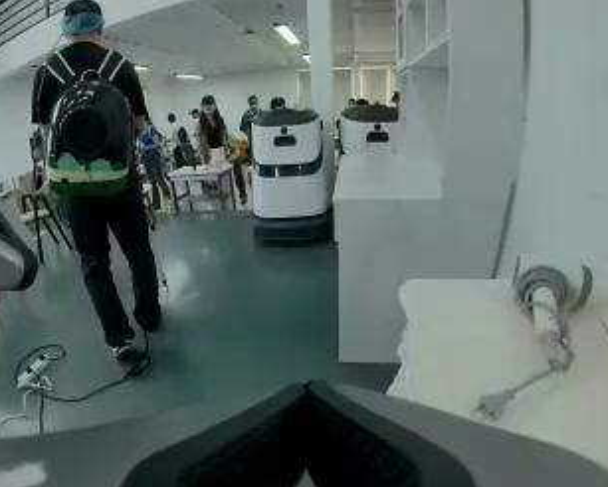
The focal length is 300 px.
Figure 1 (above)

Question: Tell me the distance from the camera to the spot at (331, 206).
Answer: Approx. 2.52 m

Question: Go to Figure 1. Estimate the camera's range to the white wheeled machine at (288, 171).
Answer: Approx. 2.29 m

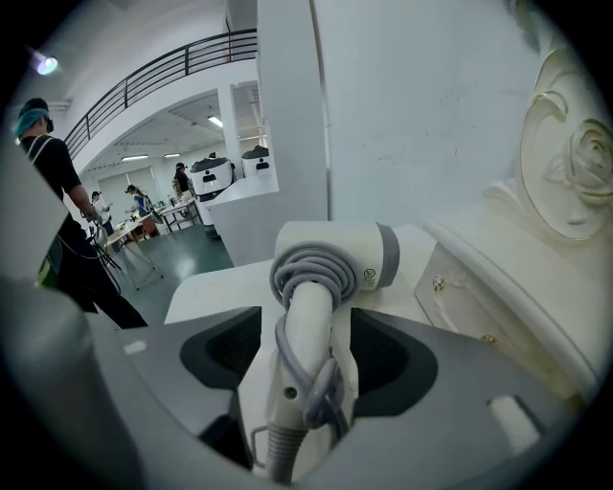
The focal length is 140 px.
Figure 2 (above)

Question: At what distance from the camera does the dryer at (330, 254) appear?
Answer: Approx. 0.11 m

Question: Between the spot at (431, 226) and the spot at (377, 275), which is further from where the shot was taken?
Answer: The spot at (431, 226)

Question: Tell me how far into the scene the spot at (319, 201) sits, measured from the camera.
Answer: Approx. 0.73 m

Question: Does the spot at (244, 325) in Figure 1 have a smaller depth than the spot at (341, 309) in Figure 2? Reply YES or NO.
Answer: NO

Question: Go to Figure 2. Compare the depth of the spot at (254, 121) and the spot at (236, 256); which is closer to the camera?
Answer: The spot at (236, 256)

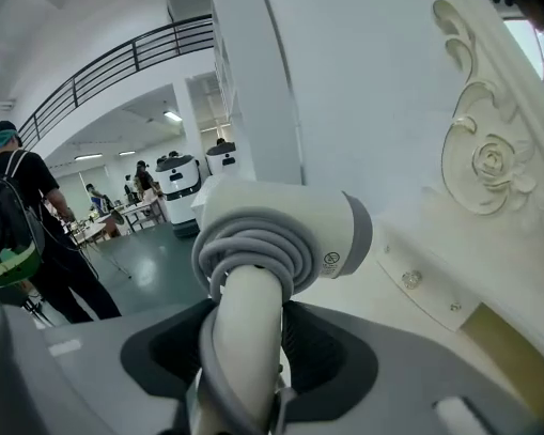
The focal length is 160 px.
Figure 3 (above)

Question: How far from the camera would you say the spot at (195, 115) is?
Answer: Approx. 2.31 m

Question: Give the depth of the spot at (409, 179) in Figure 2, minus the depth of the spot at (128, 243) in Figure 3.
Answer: -2.01 m

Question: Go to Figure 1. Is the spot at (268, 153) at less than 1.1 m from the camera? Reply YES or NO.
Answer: NO

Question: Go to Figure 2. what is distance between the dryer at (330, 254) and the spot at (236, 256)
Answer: Approx. 0.80 m

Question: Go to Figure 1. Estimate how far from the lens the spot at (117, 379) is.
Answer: Approx. 1.27 m

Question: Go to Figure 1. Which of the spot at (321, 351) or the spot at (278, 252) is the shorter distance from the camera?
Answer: The spot at (321, 351)

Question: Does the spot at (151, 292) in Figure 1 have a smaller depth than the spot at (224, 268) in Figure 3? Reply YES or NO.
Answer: NO

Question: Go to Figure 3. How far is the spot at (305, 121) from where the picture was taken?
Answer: Approx. 0.68 m

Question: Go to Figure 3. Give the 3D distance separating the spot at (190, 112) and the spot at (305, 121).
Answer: Approx. 2.51 m

